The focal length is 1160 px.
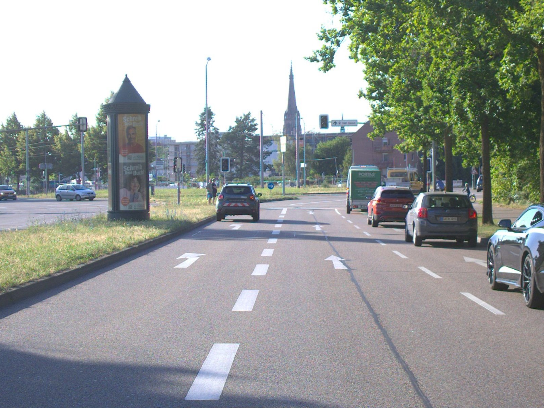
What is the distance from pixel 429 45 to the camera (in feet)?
141

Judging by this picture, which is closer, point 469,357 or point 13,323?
point 469,357

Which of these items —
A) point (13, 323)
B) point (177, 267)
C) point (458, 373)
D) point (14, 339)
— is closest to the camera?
point (458, 373)

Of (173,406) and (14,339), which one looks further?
(14,339)

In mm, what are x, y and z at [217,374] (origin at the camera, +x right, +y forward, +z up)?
(-449, 9522, -1385)

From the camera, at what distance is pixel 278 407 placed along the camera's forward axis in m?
8.30

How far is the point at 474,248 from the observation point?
30.3 metres

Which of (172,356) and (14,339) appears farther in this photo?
(14,339)

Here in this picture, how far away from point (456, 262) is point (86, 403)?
1694 cm

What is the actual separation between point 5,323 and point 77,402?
16.6ft

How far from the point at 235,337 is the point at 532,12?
68.3ft

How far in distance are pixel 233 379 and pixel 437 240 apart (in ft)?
72.5

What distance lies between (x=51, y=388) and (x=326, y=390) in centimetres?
211

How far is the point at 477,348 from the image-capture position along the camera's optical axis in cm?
1132

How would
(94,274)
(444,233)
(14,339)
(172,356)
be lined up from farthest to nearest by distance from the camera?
1. (444,233)
2. (94,274)
3. (14,339)
4. (172,356)

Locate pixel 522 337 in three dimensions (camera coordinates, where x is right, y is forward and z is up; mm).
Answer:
(2607, 12161, -1375)

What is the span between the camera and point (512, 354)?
10.9 metres

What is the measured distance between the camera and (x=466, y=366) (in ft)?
33.3

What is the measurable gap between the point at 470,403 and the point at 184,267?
14.1 metres

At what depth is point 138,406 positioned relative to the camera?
8201mm

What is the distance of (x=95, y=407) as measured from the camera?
26.7 feet

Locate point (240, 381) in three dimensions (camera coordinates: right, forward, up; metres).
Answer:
(-0.25, 9.20, -1.40)

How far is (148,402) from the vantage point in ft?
27.1
